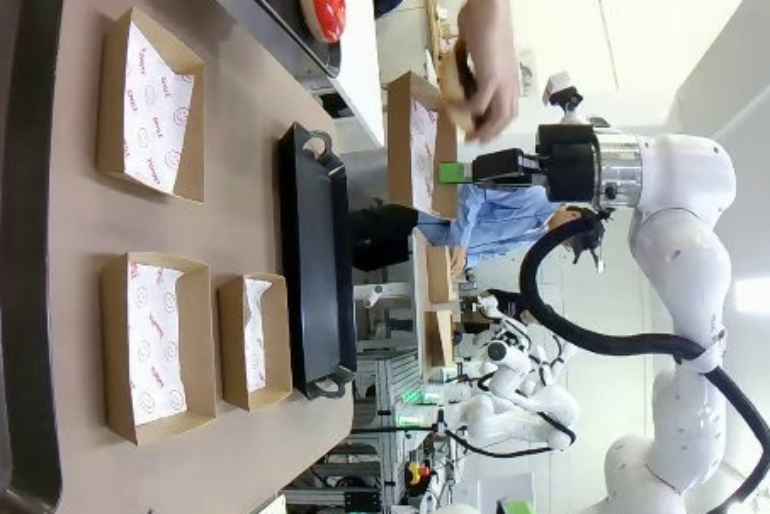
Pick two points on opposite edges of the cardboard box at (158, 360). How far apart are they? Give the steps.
Real span: about 15.8 cm
Opposite edges: (154, 255), (162, 438)
Apparent span = sqrt((162 - 154)^2 + (438 - 255)^2) = 183 px
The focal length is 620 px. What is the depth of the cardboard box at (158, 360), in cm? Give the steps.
Depth = focal length * real span / apparent span = 620 * 15.8 / 183 = 53.5 cm
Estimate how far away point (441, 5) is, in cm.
447.8
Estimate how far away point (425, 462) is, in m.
2.750
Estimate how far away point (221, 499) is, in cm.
63.1
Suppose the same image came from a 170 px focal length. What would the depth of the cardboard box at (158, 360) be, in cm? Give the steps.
Depth = focal length * real span / apparent span = 170 * 15.8 / 183 = 14.7 cm
